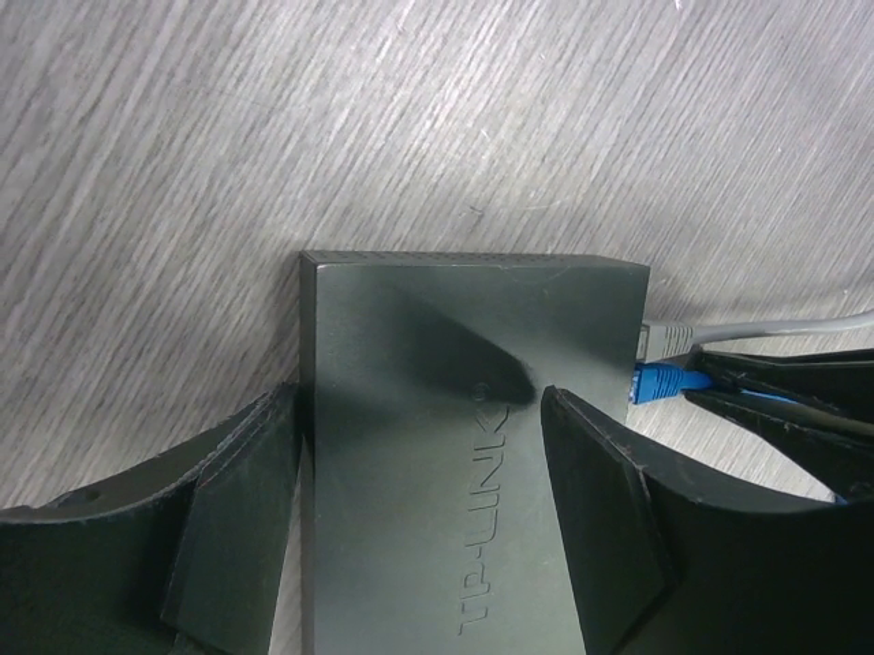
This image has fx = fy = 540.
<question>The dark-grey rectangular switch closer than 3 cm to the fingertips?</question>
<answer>yes</answer>
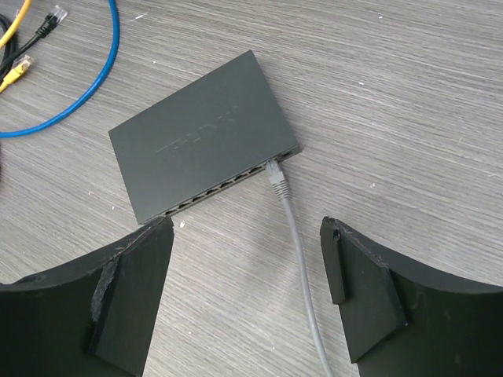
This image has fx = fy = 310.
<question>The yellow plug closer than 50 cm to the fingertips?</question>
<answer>yes</answer>
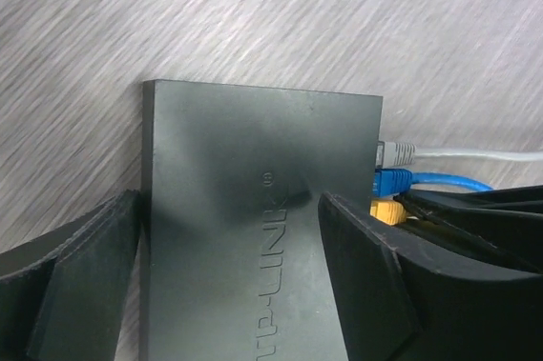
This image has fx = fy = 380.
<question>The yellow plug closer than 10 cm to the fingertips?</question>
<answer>yes</answer>
